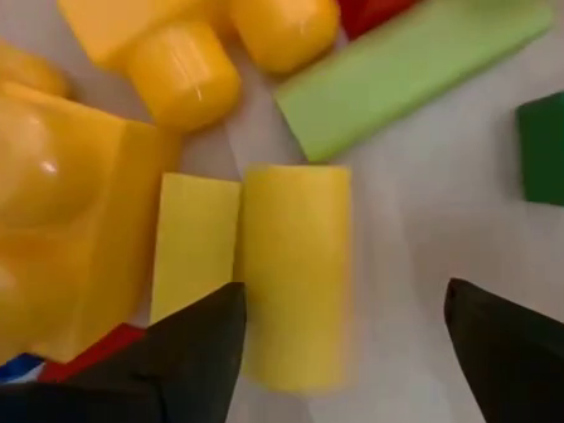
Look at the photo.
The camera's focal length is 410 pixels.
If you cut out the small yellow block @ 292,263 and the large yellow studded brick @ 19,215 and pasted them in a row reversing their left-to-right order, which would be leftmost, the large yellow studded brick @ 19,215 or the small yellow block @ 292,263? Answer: The small yellow block.
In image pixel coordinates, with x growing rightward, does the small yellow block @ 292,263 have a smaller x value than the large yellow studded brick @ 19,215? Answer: No.
